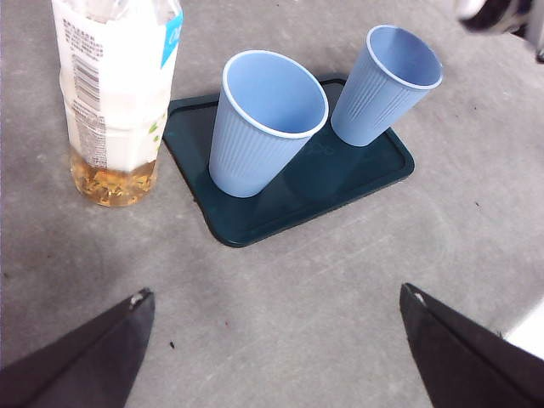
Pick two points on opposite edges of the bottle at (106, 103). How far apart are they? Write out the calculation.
True span ≈ 6.0 cm
Edges: (65, 103), (168, 103)
Apparent span = 168 - 65 = 103 px
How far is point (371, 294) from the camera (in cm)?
36.9
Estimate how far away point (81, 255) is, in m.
0.295
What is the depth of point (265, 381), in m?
0.298
